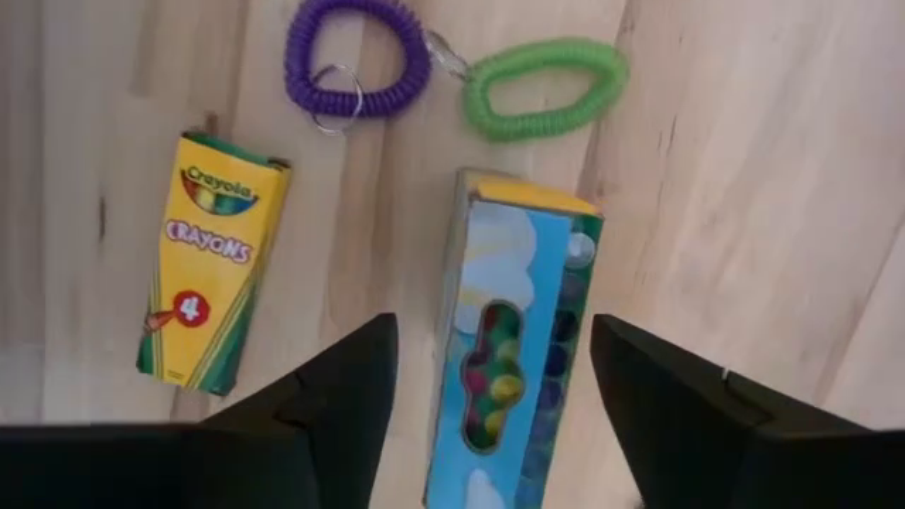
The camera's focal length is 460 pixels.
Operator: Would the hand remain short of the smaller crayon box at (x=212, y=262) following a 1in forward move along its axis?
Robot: Yes.
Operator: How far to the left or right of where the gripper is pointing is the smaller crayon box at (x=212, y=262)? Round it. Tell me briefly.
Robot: Roughly 4in to the left.
